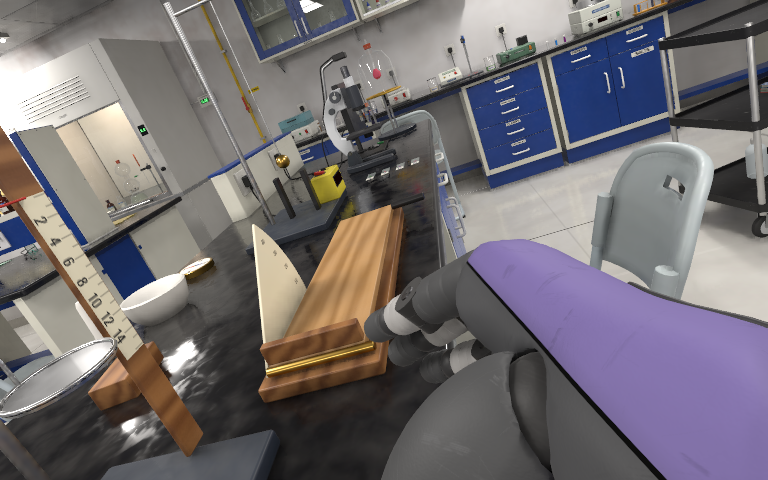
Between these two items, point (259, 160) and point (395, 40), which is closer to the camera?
point (259, 160)

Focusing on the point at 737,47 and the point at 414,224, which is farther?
the point at 737,47

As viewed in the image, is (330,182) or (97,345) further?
(330,182)

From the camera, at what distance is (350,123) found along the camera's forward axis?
66.50 inches

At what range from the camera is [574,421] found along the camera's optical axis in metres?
0.06

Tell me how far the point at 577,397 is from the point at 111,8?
4.99 meters

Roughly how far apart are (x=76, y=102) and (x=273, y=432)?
395.3cm

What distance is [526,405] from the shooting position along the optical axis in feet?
0.25

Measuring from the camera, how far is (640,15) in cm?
308.7

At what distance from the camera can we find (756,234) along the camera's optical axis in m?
1.89

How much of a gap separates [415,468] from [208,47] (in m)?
4.55

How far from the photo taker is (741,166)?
7.286 feet

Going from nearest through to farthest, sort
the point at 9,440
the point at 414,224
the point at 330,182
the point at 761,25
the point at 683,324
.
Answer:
the point at 683,324 < the point at 9,440 < the point at 414,224 < the point at 330,182 < the point at 761,25

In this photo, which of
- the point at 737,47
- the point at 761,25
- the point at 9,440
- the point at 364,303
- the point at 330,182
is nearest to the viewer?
the point at 9,440

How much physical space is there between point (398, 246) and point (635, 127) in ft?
10.94

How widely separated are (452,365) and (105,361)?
0.27m

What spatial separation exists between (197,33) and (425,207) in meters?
3.86

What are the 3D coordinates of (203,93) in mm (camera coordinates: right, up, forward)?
(-1663, 1349, 4140)

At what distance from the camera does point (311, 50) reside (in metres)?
3.92

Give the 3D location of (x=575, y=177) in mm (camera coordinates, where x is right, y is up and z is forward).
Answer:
(1405, 458, 3297)

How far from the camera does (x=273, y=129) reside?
13.831 feet

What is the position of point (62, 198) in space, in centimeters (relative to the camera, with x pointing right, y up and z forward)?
(-172.7, 22.3, 241.5)

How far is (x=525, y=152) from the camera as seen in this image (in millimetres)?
3534
